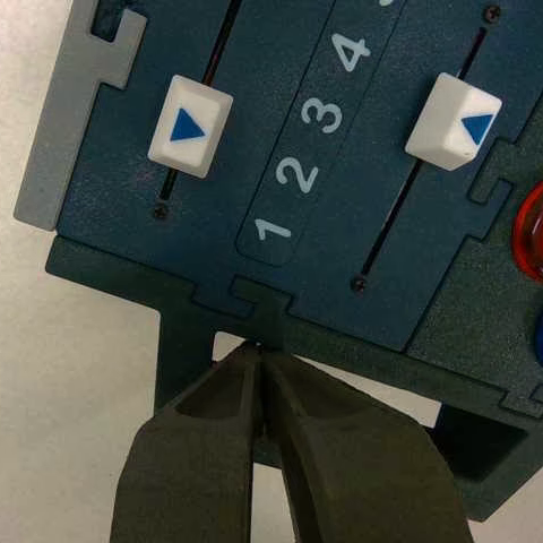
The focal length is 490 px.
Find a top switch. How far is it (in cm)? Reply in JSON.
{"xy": [458, 113], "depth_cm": 10.4}
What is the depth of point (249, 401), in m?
0.098
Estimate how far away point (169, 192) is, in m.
0.117
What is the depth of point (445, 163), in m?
0.113
